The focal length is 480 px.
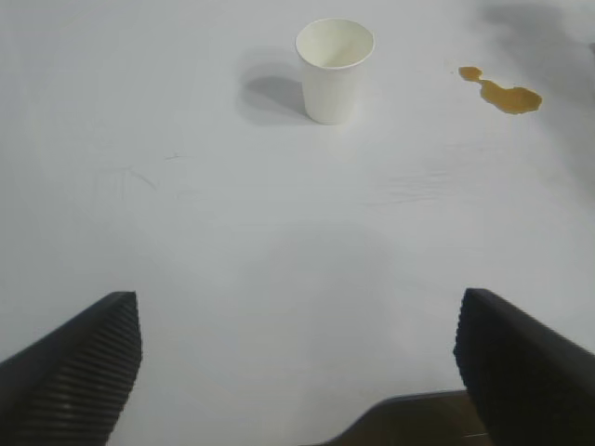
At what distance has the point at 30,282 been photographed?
39.9 centimetres

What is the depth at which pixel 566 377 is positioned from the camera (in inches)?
3.12

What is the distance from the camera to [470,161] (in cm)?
46.9

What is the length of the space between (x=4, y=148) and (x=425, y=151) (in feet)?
1.370

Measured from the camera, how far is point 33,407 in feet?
0.248

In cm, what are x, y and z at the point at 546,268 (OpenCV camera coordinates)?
(20.2, 4.9, 40.1)

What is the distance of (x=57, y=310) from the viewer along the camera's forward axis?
385mm

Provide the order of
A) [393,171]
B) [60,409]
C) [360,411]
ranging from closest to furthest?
[60,409], [360,411], [393,171]

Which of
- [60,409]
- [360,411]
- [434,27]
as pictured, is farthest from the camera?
[434,27]

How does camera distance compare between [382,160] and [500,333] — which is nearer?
[500,333]

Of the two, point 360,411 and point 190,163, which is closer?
point 360,411

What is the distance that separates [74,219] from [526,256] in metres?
0.395

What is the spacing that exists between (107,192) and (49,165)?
7.0 centimetres

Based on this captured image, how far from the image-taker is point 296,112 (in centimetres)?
50.8

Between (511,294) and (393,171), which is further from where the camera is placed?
(393,171)

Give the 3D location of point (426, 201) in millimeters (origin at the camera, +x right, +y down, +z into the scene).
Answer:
(113, -8, 442)

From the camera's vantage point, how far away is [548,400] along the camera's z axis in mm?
83

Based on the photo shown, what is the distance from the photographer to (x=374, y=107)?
511 millimetres

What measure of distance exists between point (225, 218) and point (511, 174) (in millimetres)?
273

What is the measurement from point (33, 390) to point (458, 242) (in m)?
0.384

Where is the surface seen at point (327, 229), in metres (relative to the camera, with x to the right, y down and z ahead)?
(0.022, 0.017, 0.427)

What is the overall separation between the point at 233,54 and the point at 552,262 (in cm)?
39.8

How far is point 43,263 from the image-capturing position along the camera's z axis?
1.341 ft
